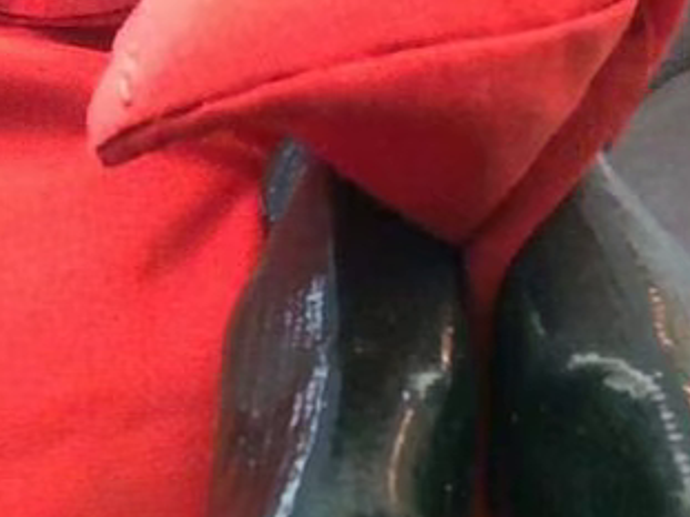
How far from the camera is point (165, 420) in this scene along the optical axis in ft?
0.282

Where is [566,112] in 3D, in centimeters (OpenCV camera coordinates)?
(1.4, -0.9, 5.7)

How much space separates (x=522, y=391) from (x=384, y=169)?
0.017 metres

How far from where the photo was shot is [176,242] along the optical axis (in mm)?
92

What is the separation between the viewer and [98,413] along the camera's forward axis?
0.086 m

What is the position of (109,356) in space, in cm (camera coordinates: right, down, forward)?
(-2.3, 0.9, 8.8)

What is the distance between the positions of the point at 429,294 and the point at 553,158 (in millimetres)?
12

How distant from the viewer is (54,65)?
0.101 metres

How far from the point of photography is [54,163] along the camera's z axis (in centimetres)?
9.8

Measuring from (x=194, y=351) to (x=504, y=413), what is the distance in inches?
1.39

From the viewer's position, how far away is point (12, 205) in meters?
0.095

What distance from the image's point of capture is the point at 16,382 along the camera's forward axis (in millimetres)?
87

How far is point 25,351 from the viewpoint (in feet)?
0.288

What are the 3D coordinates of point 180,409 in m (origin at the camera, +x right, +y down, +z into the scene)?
(-0.016, 0.014, 0.086)

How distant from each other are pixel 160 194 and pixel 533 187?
46 mm

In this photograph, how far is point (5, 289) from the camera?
0.296 ft
